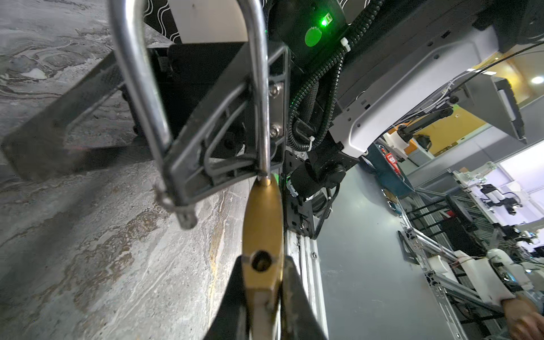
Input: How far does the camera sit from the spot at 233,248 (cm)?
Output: 27.1
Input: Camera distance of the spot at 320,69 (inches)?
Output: 6.7
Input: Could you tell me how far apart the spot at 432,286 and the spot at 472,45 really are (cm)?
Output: 59.3
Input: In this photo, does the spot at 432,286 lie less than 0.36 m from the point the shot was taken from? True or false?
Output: false
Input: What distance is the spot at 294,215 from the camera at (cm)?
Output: 36.2
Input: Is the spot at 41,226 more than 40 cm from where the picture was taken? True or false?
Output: false
